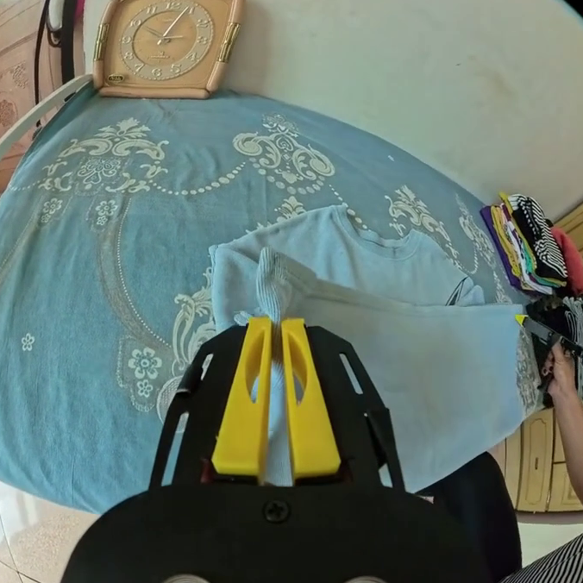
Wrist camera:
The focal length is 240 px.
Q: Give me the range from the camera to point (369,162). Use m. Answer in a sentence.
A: It's about 0.744 m away.
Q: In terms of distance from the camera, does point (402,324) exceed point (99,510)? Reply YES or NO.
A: YES
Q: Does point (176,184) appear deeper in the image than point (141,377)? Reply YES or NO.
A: YES
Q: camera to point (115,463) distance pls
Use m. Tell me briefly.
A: About 0.202 m.
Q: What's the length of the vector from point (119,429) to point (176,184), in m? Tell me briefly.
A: Straight line: 0.450 m.
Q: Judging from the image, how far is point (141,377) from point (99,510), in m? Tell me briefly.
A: Roughly 0.207 m.
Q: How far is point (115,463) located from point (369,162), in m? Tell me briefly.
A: ~0.975 m
